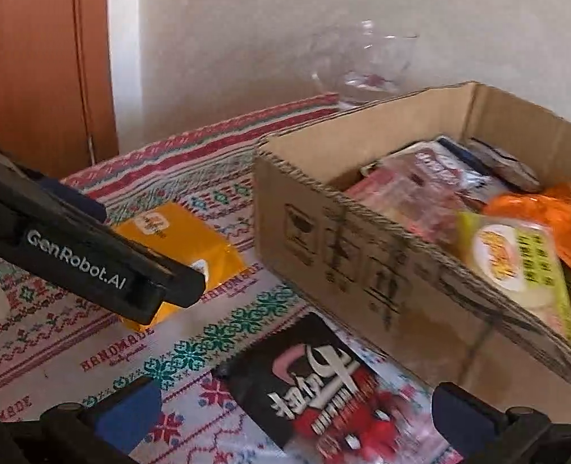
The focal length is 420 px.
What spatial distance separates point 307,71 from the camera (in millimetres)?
529

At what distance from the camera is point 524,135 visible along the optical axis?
1.028 ft

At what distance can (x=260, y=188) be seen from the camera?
19.9cm

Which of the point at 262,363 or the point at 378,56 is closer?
the point at 262,363

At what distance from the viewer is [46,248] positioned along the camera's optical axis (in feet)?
0.34

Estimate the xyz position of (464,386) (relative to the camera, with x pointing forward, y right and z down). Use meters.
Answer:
(0.152, 0.073, 0.061)

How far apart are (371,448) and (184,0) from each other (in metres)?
0.74

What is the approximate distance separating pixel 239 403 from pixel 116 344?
7.0 cm

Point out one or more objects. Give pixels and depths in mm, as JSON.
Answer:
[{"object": "wooden door", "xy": [0, 67], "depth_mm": 610}, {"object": "orange packet", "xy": [176, 242], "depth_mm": 199}, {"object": "black-and-red snack packet", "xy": [329, 401], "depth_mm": 151}, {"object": "box", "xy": [369, 259], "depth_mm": 166}]

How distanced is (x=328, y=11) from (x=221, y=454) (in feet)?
1.60

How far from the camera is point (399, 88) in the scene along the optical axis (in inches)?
15.47

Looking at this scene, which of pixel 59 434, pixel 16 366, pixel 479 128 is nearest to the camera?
pixel 59 434

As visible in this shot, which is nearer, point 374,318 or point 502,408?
point 502,408

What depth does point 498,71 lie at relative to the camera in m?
0.35

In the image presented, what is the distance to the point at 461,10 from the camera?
35.1 centimetres

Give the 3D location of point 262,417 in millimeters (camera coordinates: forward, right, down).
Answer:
(150, -9, 70)

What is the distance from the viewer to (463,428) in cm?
9.9

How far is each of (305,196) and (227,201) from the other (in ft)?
0.37
